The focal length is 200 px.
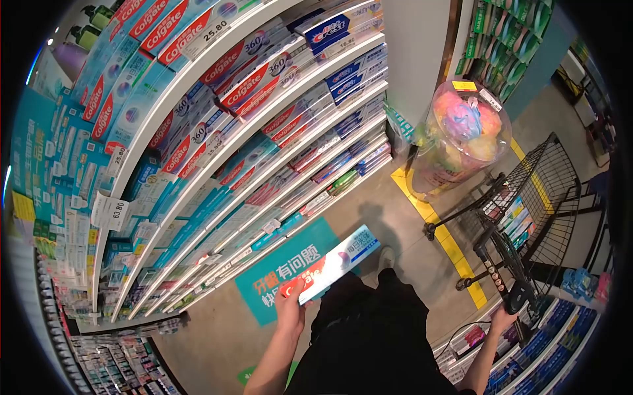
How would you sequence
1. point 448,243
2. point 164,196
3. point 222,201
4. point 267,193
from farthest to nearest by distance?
point 448,243 → point 267,193 → point 222,201 → point 164,196

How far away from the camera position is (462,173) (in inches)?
22.46

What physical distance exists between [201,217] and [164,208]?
0.685 feet

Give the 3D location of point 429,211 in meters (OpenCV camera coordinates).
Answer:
(0.795, 0.087, 1.253)

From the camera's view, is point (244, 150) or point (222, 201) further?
point (222, 201)

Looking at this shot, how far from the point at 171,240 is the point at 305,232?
100.7cm

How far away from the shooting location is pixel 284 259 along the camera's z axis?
1.56 meters

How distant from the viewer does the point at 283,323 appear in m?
0.35

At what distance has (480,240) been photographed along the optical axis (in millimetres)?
413

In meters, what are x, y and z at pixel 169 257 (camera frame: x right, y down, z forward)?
(-0.714, 0.289, 0.775)

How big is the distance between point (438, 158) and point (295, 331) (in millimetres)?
678

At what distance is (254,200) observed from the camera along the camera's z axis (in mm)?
812

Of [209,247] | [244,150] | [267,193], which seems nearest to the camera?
[244,150]

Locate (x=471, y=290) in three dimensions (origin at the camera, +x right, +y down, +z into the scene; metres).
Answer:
(1.105, 0.648, 0.998)

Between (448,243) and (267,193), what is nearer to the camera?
(267,193)

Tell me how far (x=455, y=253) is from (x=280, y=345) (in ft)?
4.40

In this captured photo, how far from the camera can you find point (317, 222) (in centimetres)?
151.7

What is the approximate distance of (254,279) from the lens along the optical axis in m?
1.58

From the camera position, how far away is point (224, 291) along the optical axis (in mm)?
1651

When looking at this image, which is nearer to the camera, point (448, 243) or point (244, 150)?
point (244, 150)

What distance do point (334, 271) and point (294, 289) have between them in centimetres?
9.0

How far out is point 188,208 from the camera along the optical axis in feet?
2.04

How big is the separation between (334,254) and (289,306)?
0.14 metres
